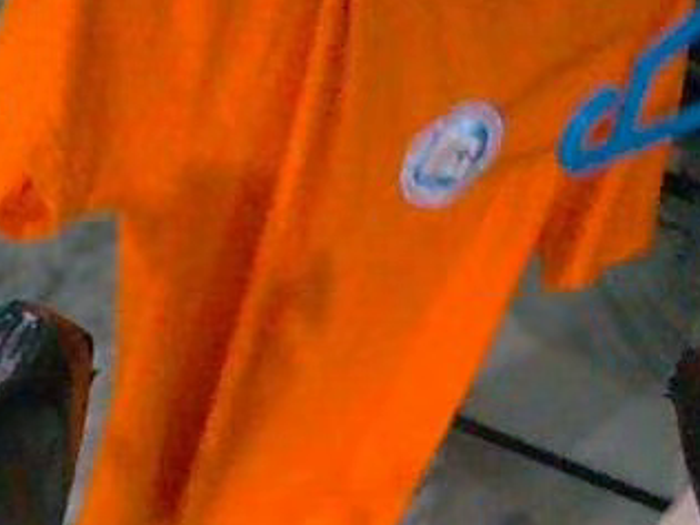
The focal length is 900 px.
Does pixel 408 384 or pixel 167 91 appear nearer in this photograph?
pixel 167 91

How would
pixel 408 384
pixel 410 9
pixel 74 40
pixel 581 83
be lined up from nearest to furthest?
pixel 74 40 < pixel 410 9 < pixel 581 83 < pixel 408 384

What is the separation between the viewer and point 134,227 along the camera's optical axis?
0.470m

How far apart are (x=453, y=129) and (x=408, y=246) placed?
0.090 meters

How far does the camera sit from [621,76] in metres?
0.562

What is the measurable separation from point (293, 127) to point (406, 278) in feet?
0.589

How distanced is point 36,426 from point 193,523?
0.640 m

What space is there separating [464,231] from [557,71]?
0.125m

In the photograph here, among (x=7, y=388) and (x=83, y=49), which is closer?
(x=7, y=388)

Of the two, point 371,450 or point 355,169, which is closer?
point 355,169

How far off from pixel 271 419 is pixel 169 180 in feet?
0.898

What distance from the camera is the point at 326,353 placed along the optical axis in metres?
0.628

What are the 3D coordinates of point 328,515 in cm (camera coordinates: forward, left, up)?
(80.8, 1.9, -23.1)

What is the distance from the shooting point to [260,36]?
0.425 metres

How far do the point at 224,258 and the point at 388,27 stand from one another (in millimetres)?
153

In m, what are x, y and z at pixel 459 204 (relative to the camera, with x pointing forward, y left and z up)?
(0.591, -0.070, 0.036)

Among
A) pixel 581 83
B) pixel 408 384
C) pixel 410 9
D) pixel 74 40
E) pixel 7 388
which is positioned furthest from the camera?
pixel 408 384

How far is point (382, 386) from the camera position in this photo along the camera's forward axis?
703 millimetres

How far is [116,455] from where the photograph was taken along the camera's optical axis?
574 mm

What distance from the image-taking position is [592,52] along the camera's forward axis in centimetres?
53.7

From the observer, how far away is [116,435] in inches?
22.27

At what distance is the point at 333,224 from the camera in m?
0.538

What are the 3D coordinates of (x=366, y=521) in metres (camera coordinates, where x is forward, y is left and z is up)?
(0.803, -0.015, -0.235)
